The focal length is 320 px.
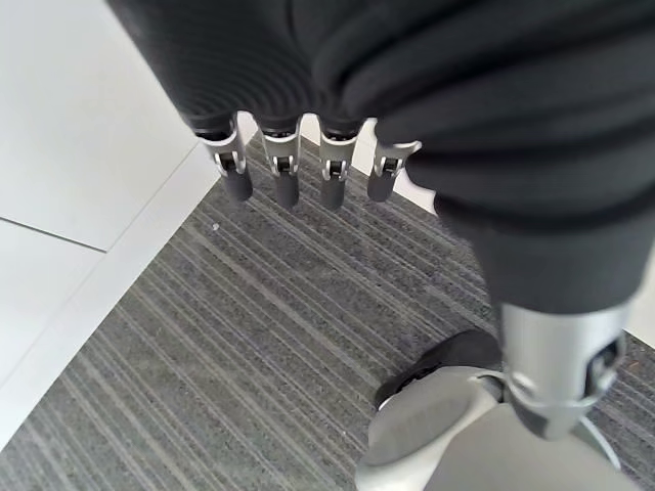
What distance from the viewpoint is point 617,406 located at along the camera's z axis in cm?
42.2

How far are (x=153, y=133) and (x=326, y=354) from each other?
16.66 inches

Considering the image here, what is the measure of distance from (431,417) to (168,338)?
19.47 inches

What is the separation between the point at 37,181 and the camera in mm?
393

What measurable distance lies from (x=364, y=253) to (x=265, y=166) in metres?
0.258

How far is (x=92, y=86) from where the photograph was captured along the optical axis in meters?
0.376

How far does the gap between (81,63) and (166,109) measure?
0.114 m

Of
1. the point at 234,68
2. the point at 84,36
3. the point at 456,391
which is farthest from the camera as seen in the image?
the point at 84,36

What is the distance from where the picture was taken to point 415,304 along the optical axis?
501 millimetres

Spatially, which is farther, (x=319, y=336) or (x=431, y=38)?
(x=319, y=336)

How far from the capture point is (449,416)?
0.210m

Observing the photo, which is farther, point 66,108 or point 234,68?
point 66,108

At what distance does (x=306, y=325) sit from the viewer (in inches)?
20.62

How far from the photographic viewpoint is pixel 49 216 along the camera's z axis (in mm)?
429

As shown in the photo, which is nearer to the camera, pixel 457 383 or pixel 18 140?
pixel 457 383

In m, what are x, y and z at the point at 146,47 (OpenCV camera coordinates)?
(-0.038, -0.043, 0.063)

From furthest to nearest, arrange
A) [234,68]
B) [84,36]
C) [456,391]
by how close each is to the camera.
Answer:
[84,36]
[456,391]
[234,68]

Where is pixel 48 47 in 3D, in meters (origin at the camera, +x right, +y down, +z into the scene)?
(-0.300, -0.225, 0.324)

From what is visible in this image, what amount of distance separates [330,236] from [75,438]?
0.565 m

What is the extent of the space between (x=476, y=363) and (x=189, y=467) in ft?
1.543

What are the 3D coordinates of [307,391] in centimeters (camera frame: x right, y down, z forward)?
(-4.6, 20.1, 50.1)

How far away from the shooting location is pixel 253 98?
0.263ft

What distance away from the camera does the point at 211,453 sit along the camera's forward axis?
19.89 inches
